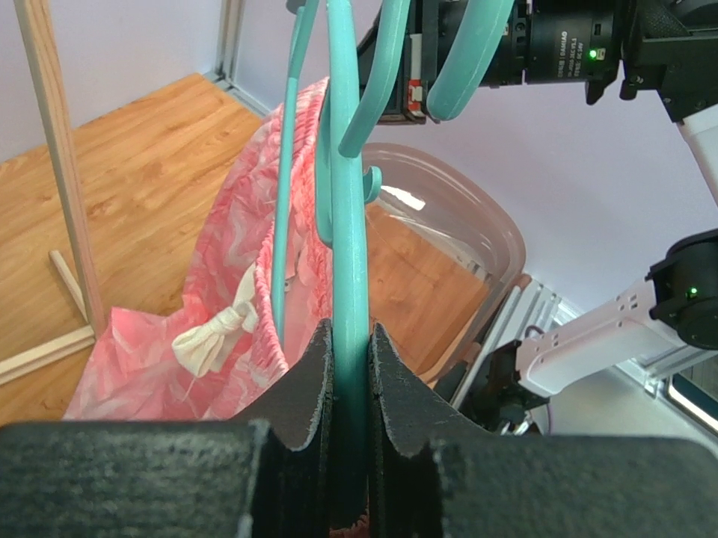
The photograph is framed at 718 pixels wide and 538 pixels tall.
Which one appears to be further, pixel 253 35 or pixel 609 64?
pixel 253 35

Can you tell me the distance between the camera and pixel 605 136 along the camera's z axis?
693 mm

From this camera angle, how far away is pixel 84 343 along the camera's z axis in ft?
1.90

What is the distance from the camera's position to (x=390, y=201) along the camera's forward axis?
88.7cm

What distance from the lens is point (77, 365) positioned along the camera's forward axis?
58.1 cm

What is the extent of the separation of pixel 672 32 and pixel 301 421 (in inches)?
12.04

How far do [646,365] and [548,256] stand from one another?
27.3 centimetres

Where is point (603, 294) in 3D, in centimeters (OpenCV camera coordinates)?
(42.2, 4.5, 83.5)

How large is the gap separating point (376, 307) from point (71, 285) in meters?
0.43

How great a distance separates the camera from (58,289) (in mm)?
625

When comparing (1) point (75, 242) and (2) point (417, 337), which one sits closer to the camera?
(1) point (75, 242)

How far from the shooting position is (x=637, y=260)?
770 mm

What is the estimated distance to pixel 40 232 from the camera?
662 mm

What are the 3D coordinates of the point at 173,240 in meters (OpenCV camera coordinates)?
(-0.278, -0.042, 0.723)

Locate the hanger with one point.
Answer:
(349, 224)

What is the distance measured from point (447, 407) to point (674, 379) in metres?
1.00

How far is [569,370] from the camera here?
56.0 cm

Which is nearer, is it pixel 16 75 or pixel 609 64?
pixel 609 64
